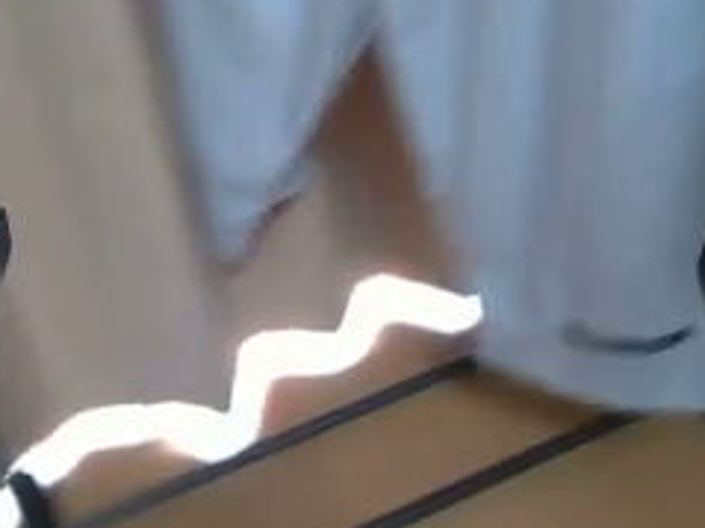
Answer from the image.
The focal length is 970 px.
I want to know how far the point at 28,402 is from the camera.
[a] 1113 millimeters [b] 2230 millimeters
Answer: a
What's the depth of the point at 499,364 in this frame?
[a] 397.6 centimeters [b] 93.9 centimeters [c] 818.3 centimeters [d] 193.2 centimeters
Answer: b
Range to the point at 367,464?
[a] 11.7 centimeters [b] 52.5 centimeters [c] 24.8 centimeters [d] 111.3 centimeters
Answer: d
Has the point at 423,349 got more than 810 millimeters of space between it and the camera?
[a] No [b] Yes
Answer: b
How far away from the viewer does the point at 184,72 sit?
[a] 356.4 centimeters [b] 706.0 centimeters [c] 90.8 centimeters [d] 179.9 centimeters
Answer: c
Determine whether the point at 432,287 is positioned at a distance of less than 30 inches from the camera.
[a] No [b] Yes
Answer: a
